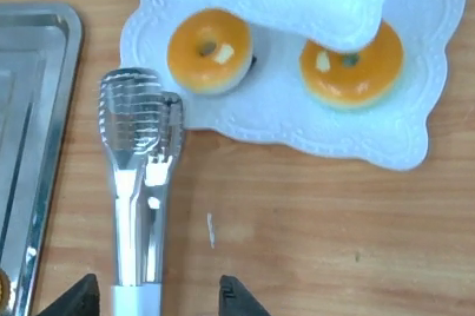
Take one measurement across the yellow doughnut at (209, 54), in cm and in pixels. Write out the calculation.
Real size ≈ 6.6 cm
Edges: (167, 51), (252, 51)
Apparent size = 252 - 167 = 85 px
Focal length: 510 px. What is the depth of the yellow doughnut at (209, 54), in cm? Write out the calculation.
Depth = focal length × real size / apparent size = 510 × 6.6 / 85 = 39.6 cm
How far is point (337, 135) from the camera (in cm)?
36.5
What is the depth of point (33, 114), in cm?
45.1
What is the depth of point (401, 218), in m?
0.354
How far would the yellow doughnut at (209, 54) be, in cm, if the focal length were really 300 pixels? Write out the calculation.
Depth = focal length × real size / apparent size = 300 × 6.6 / 85 = 23.3 cm
